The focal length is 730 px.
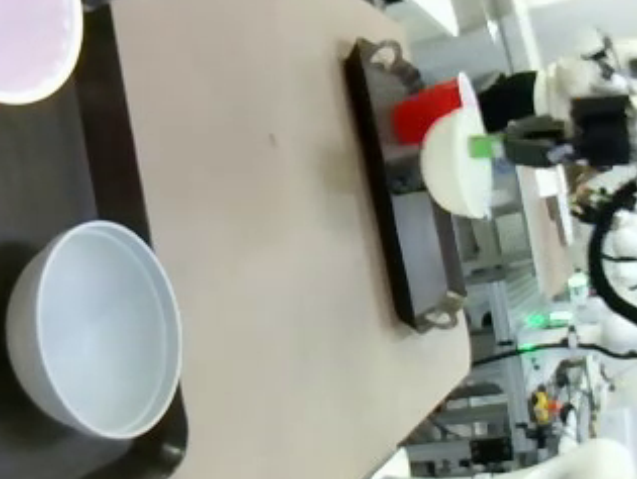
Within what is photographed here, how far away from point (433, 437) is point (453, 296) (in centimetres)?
206.6

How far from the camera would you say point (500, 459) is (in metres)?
2.888

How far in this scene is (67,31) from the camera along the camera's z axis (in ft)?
0.965

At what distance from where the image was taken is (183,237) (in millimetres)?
557

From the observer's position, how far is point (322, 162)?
838 millimetres

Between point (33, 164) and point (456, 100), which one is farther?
point (456, 100)

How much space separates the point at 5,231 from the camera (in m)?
0.391

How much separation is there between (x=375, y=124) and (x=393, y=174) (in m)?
0.073

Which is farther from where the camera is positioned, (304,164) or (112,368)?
(304,164)

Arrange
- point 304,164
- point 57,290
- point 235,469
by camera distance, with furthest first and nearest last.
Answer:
point 304,164 → point 235,469 → point 57,290

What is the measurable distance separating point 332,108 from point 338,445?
0.412m

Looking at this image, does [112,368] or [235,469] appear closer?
[112,368]

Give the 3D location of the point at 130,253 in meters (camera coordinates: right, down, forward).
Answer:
(-0.108, 0.008, 0.414)

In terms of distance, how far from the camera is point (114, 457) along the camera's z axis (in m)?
0.435

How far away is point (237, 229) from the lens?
0.640 meters

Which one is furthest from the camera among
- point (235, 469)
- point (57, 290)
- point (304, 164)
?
point (304, 164)

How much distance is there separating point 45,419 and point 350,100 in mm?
679

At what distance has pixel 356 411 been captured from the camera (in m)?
0.801

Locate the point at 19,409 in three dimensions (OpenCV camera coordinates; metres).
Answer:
(-0.166, 0.094, 0.377)

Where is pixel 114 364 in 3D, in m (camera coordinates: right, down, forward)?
(-0.119, 0.073, 0.411)

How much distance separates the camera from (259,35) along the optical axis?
758 millimetres

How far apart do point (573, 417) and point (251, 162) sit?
269.1 centimetres

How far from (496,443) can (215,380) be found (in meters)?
2.610
